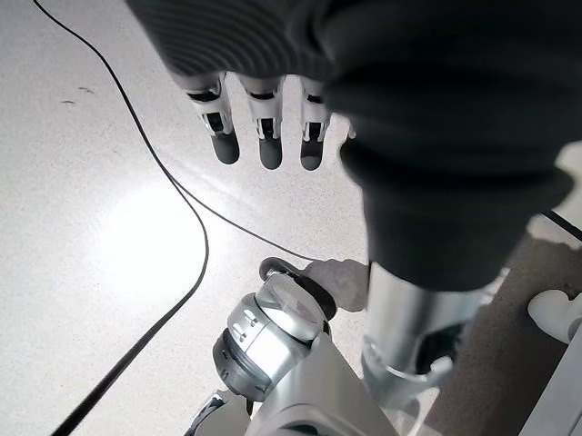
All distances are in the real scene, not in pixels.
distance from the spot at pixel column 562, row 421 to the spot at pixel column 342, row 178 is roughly 58.2 centimetres
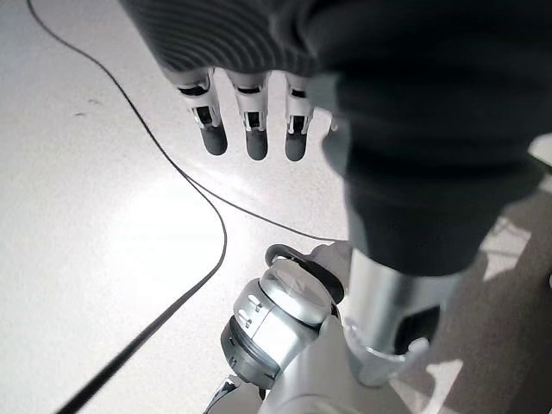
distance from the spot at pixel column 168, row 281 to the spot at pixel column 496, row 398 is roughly 75.7 centimetres
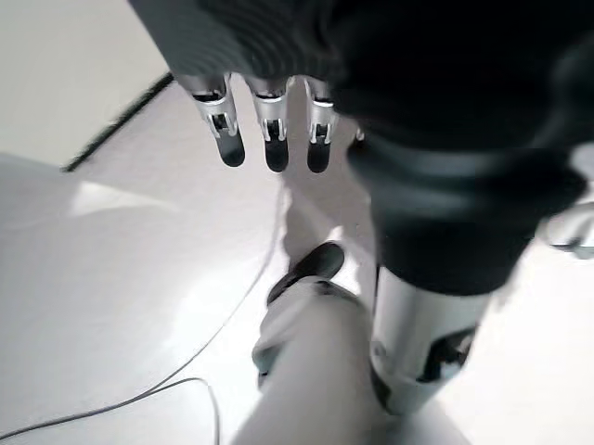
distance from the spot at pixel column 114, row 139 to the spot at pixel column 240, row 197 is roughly 25.6 centimetres
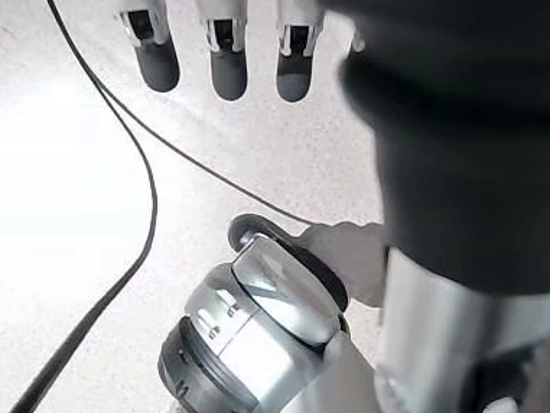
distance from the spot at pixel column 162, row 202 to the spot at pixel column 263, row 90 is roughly 21.2 centimetres
